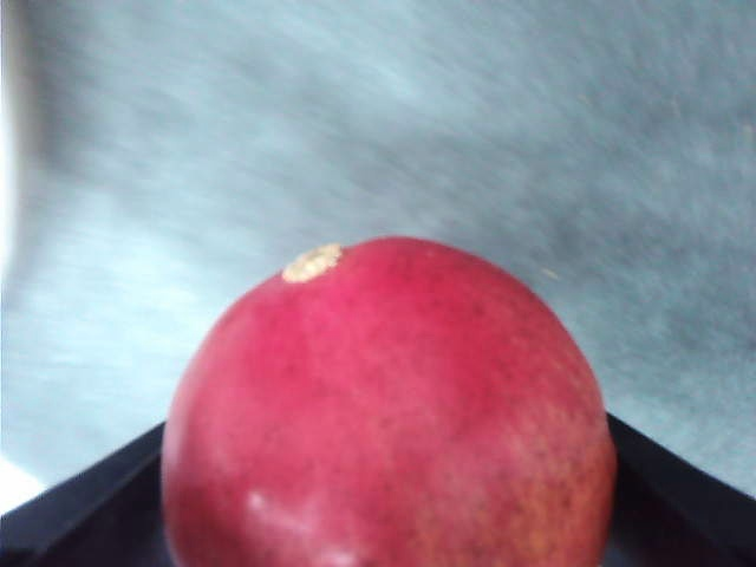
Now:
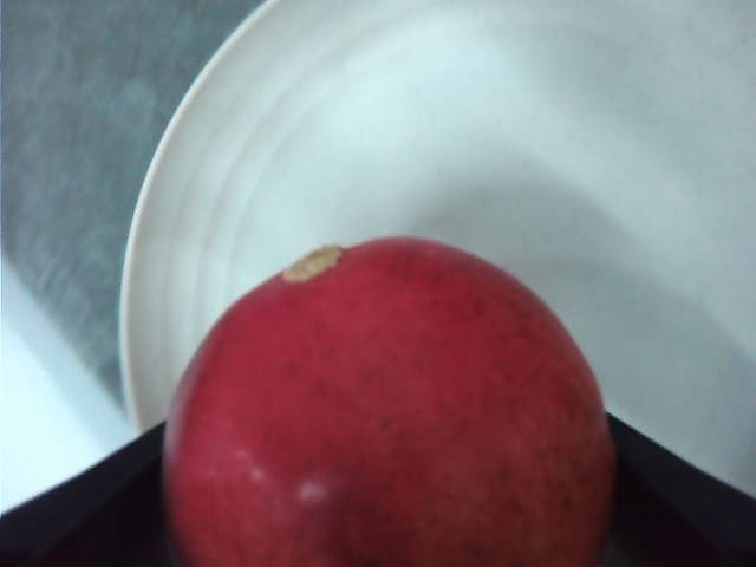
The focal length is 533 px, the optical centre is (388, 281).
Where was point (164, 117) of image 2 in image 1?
out of view
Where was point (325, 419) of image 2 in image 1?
moved
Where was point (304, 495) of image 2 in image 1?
moved
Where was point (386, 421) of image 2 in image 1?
moved
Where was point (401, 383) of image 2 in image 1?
moved
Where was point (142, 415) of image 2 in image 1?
out of view
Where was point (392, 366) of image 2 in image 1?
moved
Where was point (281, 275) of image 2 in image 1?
moved
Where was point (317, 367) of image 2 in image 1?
moved
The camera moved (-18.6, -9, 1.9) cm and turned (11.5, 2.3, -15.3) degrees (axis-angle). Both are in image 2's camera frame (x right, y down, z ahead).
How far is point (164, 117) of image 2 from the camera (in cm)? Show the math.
In image 1: out of view, so can't triangulate
Depth ≈ 17.2 cm
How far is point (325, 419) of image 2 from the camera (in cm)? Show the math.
In image 1: it moved, so can't triangulate
Depth ≈ 6.6 cm
